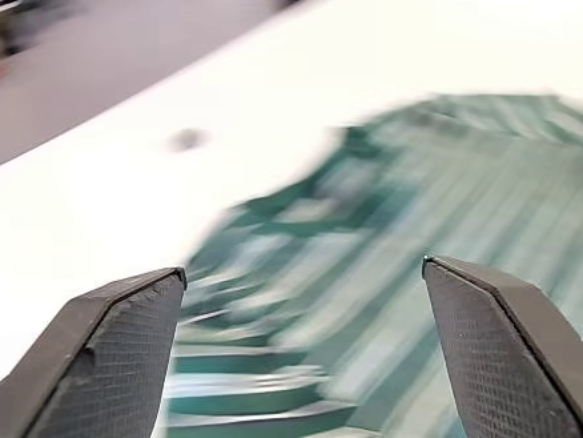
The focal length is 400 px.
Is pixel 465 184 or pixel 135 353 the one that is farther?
pixel 465 184

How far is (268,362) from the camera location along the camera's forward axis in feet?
0.73

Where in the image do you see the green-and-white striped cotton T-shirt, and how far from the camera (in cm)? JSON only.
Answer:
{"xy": [318, 262], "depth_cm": 28.3}

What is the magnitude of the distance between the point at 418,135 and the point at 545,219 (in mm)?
133

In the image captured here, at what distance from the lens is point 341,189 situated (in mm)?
342

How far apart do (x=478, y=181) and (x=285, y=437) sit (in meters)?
0.25

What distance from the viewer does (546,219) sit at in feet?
1.00

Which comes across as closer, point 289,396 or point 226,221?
point 289,396

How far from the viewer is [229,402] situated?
206mm

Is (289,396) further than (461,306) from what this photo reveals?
Yes

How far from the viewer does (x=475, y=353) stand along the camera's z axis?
0.07 meters

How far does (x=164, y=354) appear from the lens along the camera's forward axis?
3.49 inches

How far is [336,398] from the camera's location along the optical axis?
0.20 m

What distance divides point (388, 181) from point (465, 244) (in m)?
0.09

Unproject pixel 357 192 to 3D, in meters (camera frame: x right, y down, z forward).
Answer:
(0.054, -0.021, 0.338)

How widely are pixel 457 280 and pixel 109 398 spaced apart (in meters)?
0.07

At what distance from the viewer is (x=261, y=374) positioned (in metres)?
0.22

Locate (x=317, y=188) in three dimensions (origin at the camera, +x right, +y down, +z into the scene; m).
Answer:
(0.022, -0.025, 0.346)
